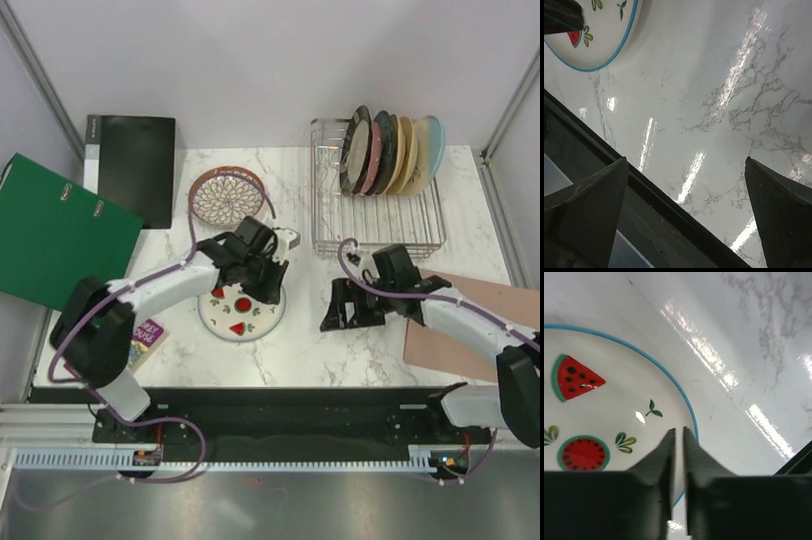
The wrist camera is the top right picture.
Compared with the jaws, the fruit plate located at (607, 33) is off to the left.
